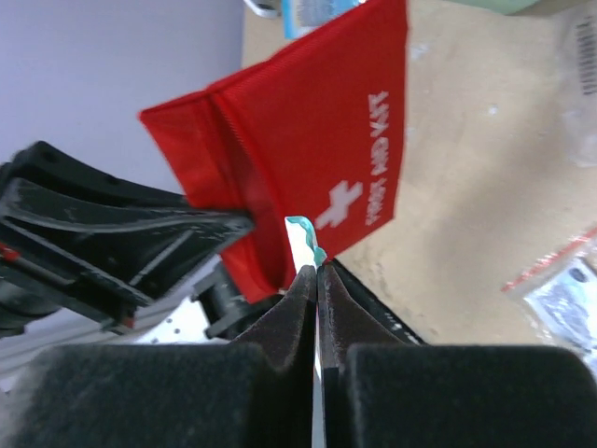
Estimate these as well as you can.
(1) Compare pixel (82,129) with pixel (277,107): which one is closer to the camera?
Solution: pixel (277,107)
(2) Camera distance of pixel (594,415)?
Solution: approx. 1.2 inches
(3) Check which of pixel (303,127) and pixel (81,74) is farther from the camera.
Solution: pixel (81,74)
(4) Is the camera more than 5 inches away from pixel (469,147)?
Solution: yep
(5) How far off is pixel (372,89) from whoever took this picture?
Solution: approx. 7.8 inches
